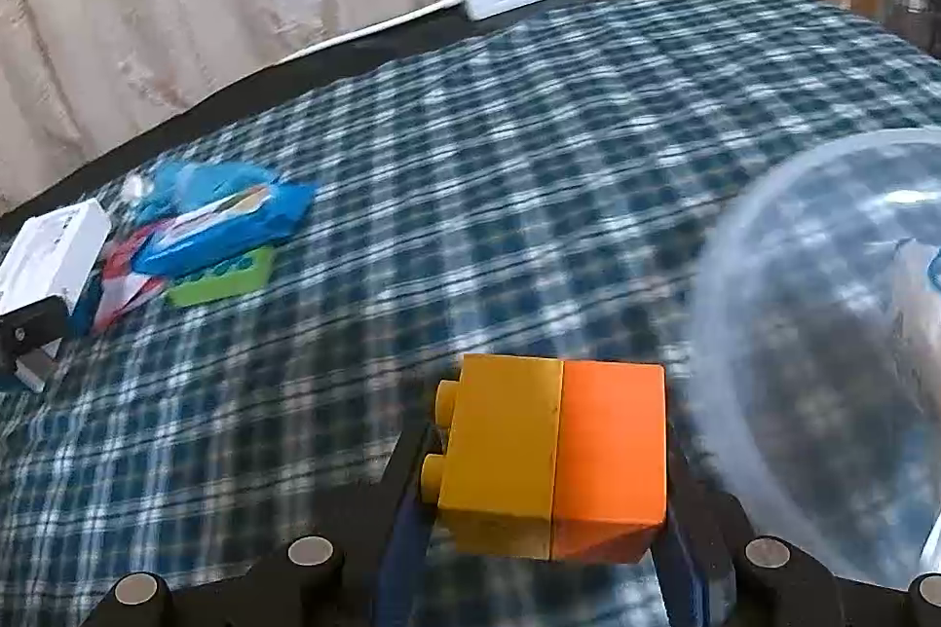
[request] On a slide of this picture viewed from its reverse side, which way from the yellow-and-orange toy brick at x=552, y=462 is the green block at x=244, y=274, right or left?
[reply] right
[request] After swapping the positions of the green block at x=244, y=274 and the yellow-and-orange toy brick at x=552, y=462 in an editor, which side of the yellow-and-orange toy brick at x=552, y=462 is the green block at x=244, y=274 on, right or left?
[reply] right
